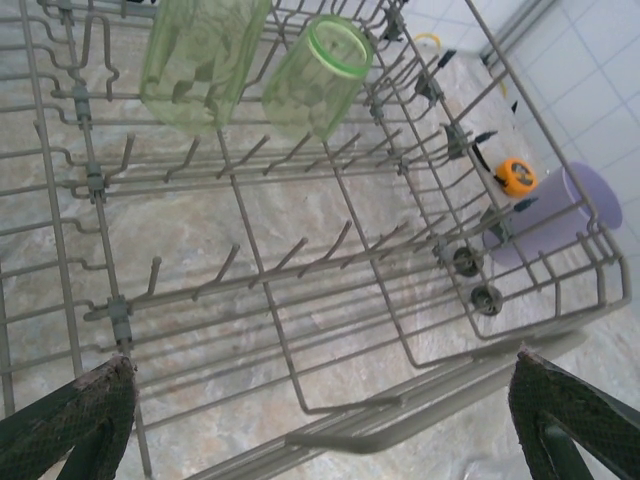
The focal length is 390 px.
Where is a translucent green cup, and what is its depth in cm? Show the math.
Position in the image: (314, 85)
Edge pixels: (284, 134), (352, 24)
Apparent span = √((352 - 284)² + (134 - 24)²) = 129 px
Real span ≈ 11.5 cm
Depth = focal length · real span / apparent span = 390 · 11.5 / 129 = 34.8 cm
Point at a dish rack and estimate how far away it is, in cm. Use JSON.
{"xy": [432, 257], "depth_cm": 45.0}
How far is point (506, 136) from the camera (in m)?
0.634
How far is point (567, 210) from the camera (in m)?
0.345
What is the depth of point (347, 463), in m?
0.315
